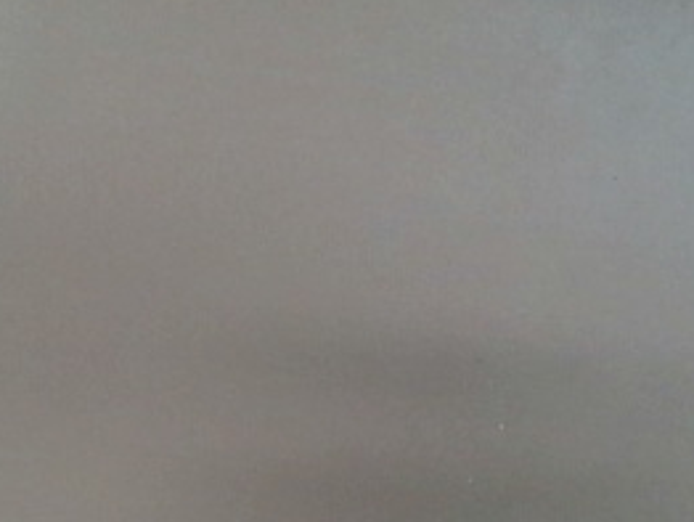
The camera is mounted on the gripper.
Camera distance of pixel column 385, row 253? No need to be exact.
Depth: 58cm.
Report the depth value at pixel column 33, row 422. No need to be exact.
That's 55cm.
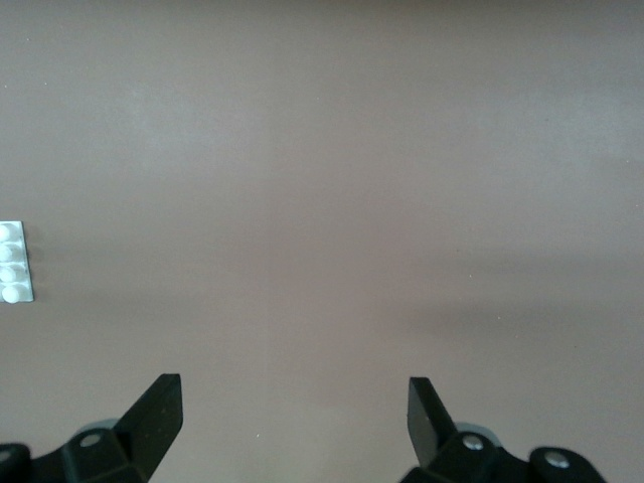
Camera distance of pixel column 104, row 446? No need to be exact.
Depth: 11cm.
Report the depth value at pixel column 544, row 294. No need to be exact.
That's 58cm.
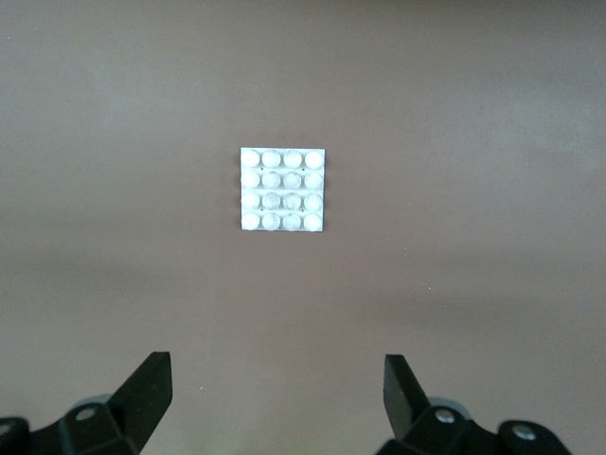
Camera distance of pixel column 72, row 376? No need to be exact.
Depth: 64cm.
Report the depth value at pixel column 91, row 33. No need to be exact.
That's 53cm.
